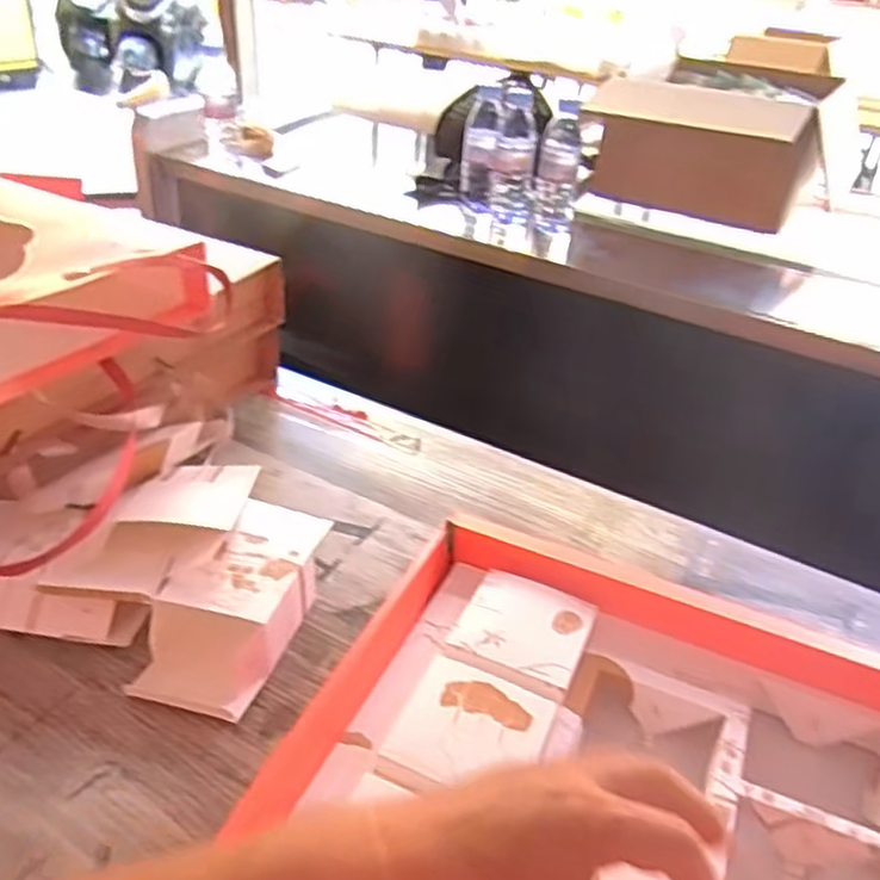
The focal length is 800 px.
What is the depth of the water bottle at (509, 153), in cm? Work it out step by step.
Edge pixels: (520, 83), (503, 224)
Actual size ≈ 21.0 cm
Size in pixels = sqrt((520 - 503)^2 + (224 - 83)^2) = 142 px
Depth = focal length * actual size / size in pixels = 800 * 21.0 / 142 = 118.3 cm
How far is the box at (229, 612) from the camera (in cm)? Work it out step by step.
Edge pixels: (263, 502), (196, 713)
Actual size ≈ 16.8 cm
Size in pixels = sqrt((263 - 196)^2 + (713 - 502)^2) = 221 px
Depth = focal length * actual size / size in pixels = 800 * 16.8 / 221 = 60.8 cm
